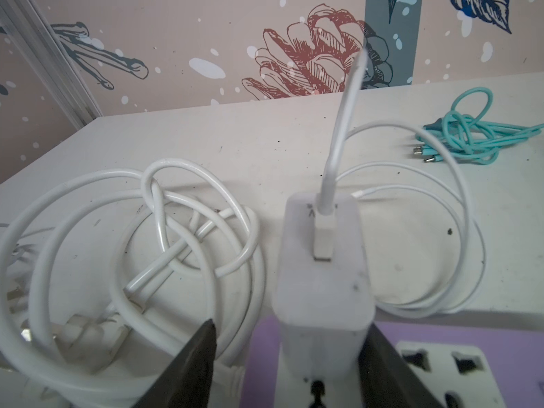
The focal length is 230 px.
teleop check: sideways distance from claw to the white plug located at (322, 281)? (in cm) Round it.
1 cm right, approximately.
